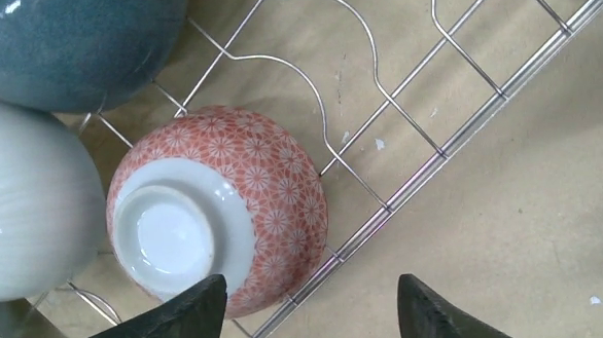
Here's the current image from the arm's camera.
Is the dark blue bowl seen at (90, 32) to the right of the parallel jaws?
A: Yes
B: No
B
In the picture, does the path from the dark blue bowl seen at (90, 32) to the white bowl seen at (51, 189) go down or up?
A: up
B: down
B
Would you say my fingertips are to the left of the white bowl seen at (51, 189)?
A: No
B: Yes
A
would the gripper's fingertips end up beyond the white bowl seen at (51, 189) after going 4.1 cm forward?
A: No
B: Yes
A
